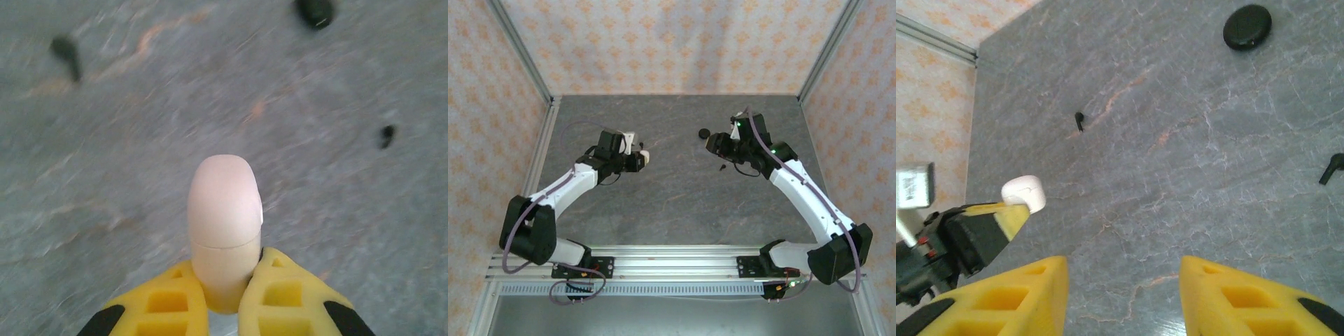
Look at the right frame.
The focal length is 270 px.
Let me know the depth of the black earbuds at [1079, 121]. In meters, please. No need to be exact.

0.45 m

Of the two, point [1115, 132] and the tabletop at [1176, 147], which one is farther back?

Point [1115, 132]

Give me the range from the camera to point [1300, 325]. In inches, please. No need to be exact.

2 in

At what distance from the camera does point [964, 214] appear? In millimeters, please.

280 mm

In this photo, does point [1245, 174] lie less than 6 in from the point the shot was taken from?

No

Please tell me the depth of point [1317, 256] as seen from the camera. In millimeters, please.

249 mm

